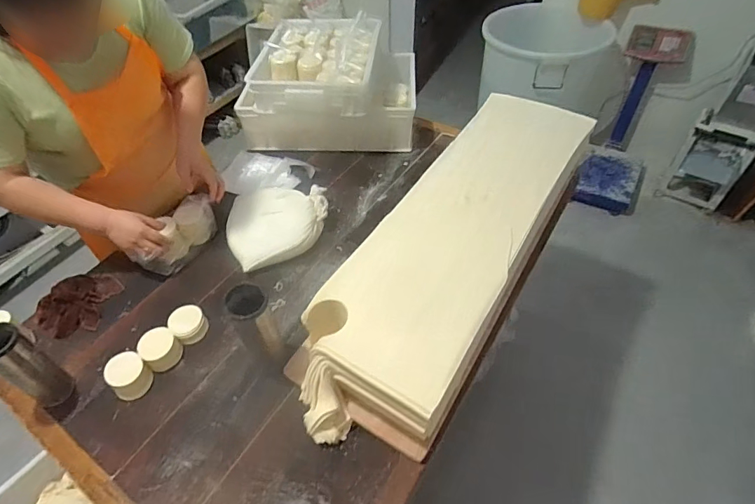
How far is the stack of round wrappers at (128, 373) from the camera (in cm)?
84.1
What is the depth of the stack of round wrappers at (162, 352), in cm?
87.0
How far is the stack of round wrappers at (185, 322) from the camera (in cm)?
91.2
